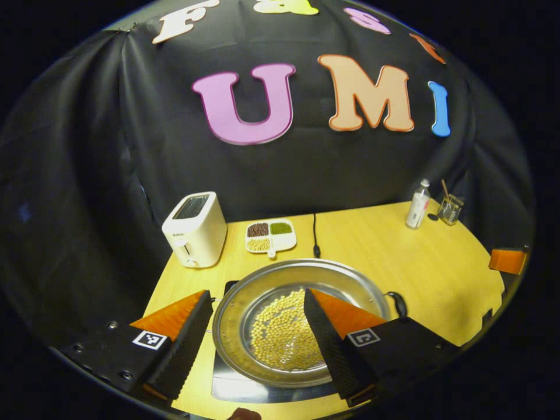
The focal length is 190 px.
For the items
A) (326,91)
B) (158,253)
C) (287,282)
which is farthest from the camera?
(158,253)

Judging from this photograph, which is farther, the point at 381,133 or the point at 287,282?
the point at 381,133

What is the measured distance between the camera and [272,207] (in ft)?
2.05

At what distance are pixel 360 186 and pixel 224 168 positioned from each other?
46.0 centimetres

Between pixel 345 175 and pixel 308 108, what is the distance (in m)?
0.27

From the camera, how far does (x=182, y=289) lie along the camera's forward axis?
388 mm

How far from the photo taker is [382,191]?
24.93 inches

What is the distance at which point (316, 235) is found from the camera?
0.56 metres

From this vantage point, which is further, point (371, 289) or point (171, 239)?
point (171, 239)

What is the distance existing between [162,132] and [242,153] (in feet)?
0.90

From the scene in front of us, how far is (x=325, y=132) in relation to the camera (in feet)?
1.67

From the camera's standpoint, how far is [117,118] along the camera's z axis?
1.228 ft

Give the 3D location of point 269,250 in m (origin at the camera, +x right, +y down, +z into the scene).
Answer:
(-0.028, 0.124, 0.493)

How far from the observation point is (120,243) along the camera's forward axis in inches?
19.13

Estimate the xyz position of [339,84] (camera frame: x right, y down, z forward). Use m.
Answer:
(0.189, -0.415, 0.409)

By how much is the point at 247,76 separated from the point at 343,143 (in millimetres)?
368

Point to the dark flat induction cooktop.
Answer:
(233, 385)

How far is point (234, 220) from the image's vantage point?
0.63m
